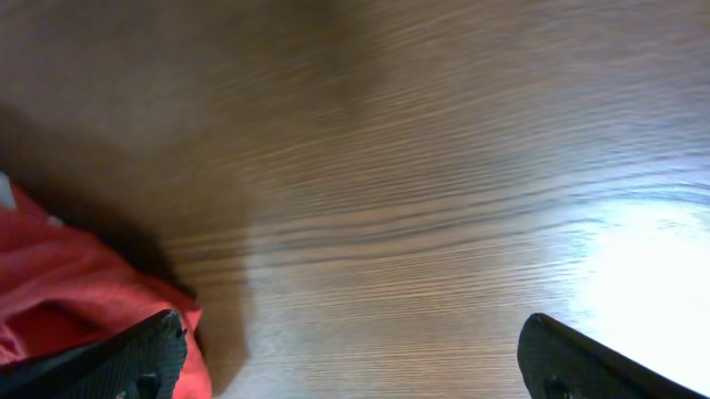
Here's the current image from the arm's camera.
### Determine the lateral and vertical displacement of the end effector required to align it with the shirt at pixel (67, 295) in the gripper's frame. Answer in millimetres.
156 millimetres left; 58 millimetres down

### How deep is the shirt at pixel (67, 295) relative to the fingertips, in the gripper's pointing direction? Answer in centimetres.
8.2 centimetres

